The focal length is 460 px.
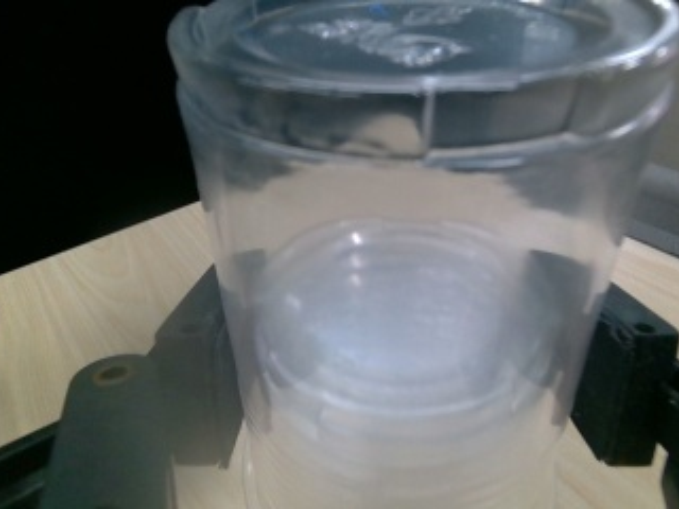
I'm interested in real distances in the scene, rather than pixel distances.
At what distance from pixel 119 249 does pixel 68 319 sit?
0.09 m

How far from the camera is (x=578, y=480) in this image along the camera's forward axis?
22.6 centimetres

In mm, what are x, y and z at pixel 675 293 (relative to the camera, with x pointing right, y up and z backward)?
(247, -29, -328)

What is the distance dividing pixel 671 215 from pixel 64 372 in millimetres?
1689

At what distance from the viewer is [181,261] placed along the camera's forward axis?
394mm

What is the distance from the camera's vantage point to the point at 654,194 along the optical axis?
1.46 m

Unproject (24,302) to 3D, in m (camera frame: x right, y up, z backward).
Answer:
(-0.244, -0.037, -0.363)

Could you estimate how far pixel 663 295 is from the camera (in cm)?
32.6

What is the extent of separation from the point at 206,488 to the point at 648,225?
1688mm

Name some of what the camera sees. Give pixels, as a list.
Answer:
- top cup (416, 244)

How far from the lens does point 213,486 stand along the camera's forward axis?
0.24 metres

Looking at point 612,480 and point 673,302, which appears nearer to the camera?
point 612,480

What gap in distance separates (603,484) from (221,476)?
0.19 m

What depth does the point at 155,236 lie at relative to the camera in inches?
16.78

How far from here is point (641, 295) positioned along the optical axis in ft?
1.07

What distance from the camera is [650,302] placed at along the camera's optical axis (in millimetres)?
321

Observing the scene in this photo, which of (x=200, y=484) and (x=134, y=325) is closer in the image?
(x=200, y=484)
